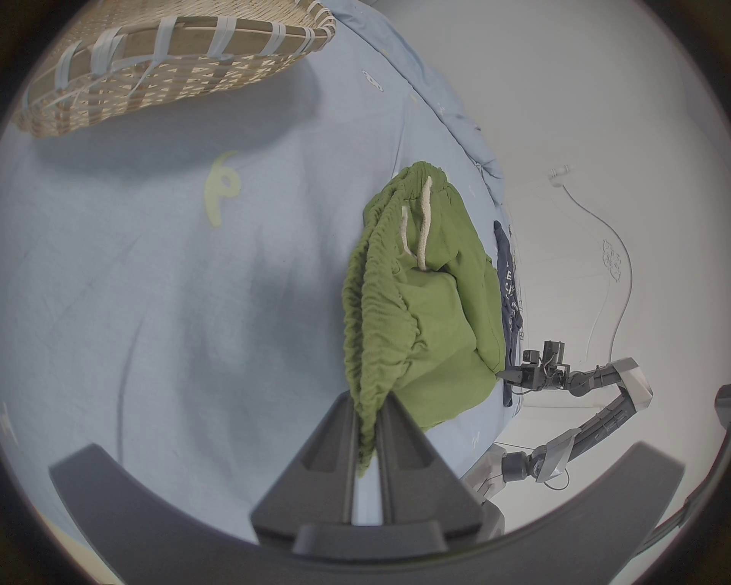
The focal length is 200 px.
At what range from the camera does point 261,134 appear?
0.358 ft

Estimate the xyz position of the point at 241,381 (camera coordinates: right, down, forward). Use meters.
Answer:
(-0.066, 0.047, 0.089)

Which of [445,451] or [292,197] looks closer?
[292,197]

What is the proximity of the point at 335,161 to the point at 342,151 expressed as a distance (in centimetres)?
1.9

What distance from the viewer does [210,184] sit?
0.285ft

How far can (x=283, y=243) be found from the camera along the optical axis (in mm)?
117

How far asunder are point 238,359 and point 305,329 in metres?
0.04

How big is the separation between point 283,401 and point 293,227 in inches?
4.31

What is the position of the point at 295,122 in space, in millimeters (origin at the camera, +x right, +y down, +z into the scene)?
(-59, -144, 129)

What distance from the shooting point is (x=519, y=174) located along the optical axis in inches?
41.77

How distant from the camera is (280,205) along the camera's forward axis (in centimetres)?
11.8

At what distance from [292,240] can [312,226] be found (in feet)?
0.07

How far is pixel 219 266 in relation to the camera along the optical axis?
0.295 feet

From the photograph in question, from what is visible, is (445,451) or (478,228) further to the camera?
(478,228)

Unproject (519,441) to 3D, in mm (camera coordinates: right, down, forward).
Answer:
(508, 491, 443)

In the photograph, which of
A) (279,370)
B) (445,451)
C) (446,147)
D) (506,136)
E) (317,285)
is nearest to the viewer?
(279,370)

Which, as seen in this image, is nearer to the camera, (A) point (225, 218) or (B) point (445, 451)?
(A) point (225, 218)

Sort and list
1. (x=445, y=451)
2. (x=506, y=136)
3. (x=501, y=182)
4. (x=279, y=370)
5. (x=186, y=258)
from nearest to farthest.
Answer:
1. (x=186, y=258)
2. (x=279, y=370)
3. (x=445, y=451)
4. (x=501, y=182)
5. (x=506, y=136)

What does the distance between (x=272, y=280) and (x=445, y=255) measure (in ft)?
0.53

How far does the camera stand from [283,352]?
10.8 cm

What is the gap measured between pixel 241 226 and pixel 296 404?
11.1cm

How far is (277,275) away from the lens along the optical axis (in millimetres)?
112

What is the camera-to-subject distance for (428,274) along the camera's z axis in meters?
0.18
